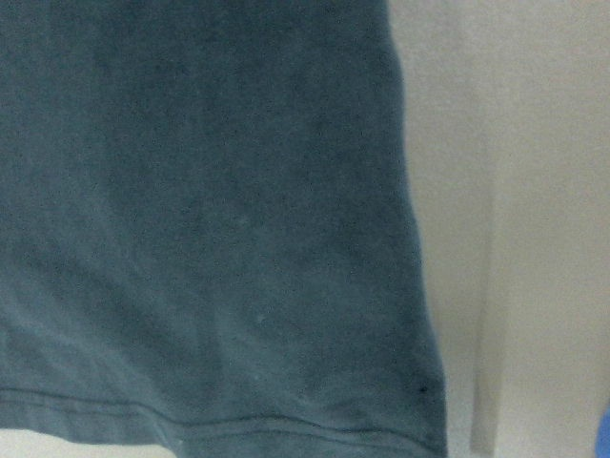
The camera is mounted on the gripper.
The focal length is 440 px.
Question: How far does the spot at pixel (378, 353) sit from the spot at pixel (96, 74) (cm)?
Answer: 13.0 cm

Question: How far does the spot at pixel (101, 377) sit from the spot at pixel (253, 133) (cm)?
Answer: 11.8 cm

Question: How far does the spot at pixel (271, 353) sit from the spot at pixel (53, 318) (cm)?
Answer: 8.8 cm

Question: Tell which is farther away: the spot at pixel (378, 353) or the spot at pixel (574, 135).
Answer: the spot at pixel (378, 353)

